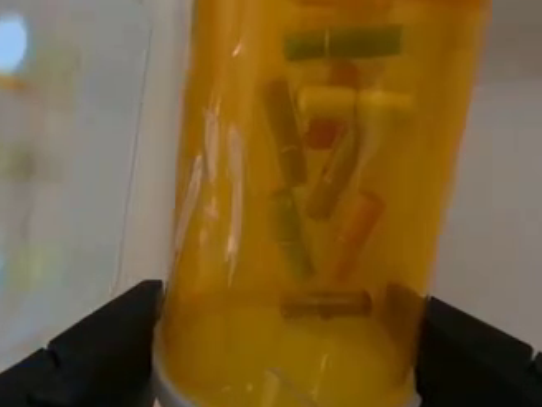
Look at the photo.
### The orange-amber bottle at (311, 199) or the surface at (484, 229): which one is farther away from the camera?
The surface at (484, 229).

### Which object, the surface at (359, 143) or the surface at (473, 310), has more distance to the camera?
The surface at (473, 310).

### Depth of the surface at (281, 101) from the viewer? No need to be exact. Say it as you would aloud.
Seven centimetres.

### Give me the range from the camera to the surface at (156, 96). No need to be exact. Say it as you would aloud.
Twenty-eight centimetres.

